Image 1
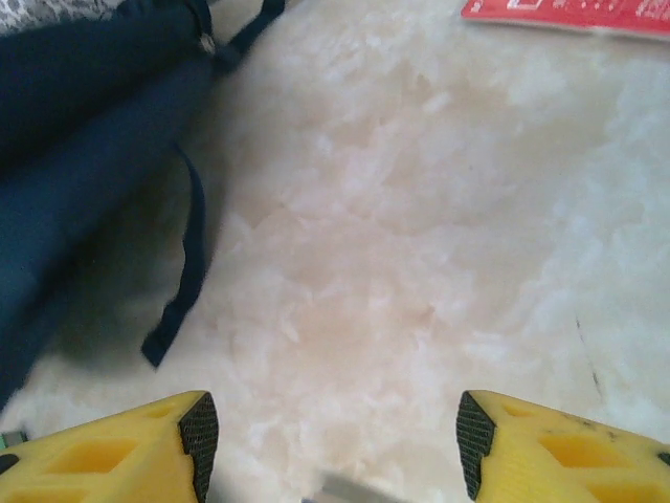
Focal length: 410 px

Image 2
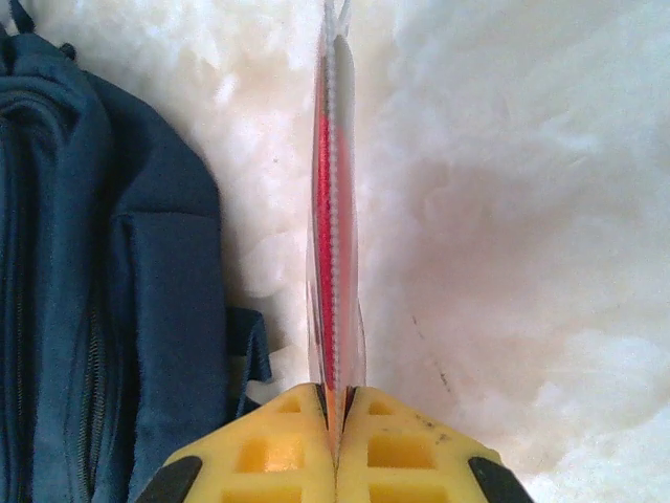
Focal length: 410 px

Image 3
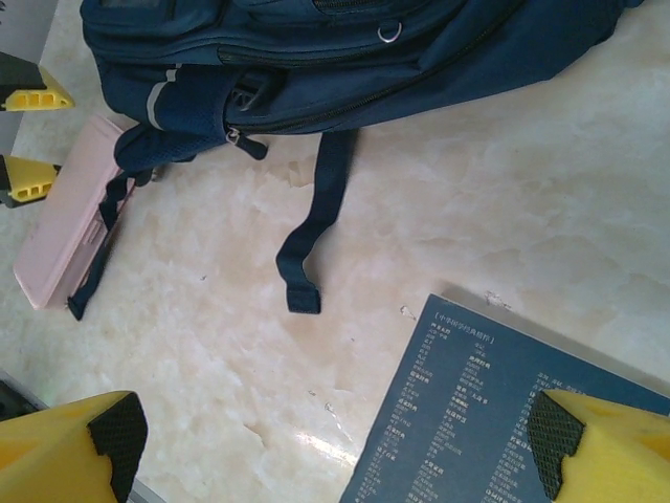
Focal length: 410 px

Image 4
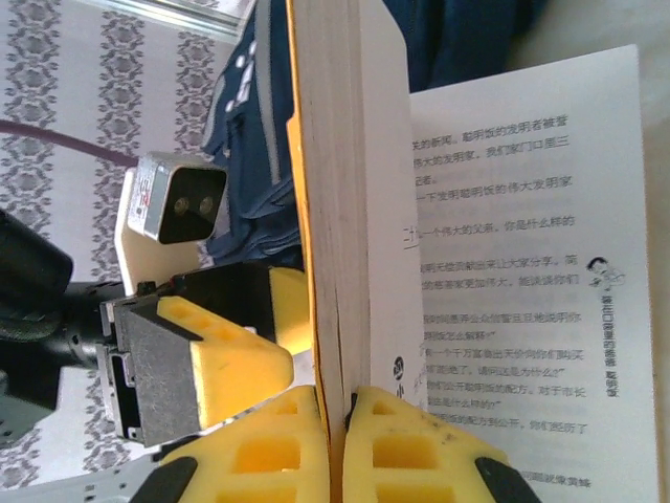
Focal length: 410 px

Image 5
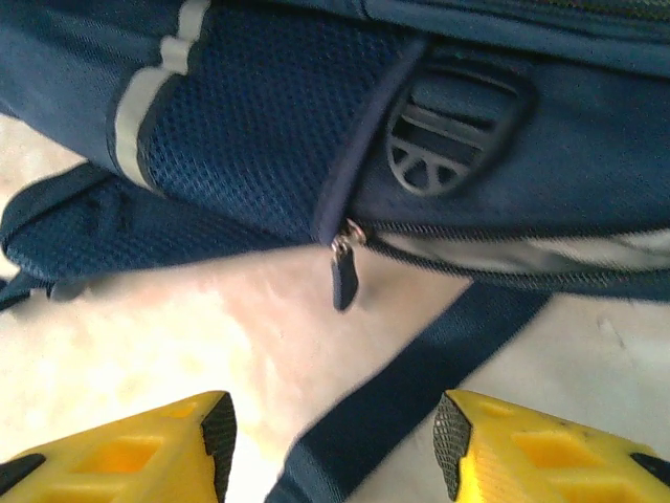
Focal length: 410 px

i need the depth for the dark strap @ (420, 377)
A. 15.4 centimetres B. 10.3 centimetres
A
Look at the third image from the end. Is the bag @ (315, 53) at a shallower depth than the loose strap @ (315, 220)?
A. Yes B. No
A
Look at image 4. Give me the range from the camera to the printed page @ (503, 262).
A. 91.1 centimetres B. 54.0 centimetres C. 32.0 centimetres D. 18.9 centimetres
D
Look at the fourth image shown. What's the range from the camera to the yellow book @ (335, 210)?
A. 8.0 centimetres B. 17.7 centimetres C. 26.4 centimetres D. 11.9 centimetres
A
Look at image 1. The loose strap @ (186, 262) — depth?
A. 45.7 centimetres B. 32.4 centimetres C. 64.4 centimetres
B
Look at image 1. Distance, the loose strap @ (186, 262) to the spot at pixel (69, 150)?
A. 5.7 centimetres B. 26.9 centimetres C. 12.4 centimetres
C
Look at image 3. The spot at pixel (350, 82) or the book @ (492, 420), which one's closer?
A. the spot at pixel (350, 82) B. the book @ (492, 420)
B
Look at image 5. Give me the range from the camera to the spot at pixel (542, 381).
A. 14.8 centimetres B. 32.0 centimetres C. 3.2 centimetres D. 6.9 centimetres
A
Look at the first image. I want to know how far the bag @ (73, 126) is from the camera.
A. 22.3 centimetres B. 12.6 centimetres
A
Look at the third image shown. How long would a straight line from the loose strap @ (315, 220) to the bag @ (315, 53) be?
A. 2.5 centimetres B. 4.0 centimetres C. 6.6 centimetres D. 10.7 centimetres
D
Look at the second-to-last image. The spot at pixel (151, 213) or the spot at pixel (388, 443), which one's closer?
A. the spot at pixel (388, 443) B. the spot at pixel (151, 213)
A
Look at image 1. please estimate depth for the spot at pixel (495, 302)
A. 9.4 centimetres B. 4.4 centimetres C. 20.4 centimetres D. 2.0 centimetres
C
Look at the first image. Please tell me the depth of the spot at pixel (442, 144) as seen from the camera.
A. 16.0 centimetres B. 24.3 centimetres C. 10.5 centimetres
B
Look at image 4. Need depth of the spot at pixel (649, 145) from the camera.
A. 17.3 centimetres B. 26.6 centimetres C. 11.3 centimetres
A
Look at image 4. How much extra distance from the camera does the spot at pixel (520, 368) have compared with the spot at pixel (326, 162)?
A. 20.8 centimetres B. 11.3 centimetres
B
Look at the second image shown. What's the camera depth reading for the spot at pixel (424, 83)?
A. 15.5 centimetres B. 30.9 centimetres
A
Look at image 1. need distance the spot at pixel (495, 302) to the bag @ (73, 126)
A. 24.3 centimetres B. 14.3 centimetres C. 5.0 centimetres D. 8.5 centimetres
A
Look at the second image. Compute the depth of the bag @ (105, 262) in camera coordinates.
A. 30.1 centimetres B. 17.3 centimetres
B
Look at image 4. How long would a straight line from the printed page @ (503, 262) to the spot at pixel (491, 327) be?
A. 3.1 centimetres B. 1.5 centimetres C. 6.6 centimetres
A
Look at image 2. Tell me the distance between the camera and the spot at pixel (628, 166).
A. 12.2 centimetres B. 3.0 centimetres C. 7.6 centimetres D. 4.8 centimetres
A
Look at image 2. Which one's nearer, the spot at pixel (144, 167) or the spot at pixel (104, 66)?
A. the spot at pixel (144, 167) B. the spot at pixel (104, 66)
A
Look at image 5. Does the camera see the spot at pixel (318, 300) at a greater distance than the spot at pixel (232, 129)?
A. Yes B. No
A
